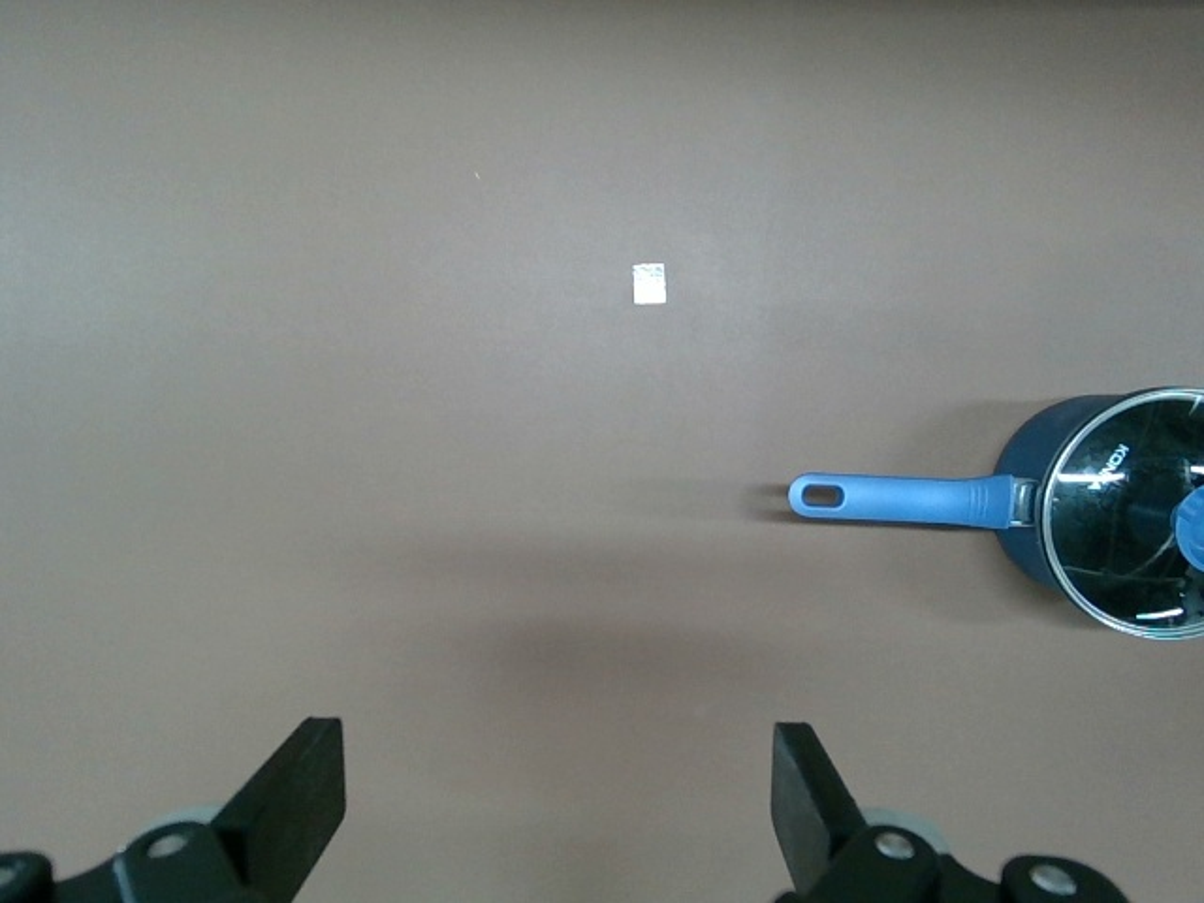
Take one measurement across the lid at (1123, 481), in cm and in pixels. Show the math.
Actual span ~ 15.8 cm
Edge pixels: (1123, 401), (1123, 629)
Apparent span = 629 - 401 = 228 px
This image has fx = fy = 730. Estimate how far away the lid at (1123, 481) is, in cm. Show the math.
Distance from the camera = focal length * actual span / apparent span = 730 * 15.8 / 228 = 50.6 cm
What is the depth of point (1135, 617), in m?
0.501
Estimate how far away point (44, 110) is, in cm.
57.6
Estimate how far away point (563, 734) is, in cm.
60.7
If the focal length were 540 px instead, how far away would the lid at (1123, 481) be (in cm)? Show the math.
Distance from the camera = focal length * actual span / apparent span = 540 * 15.8 / 228 = 37.4 cm
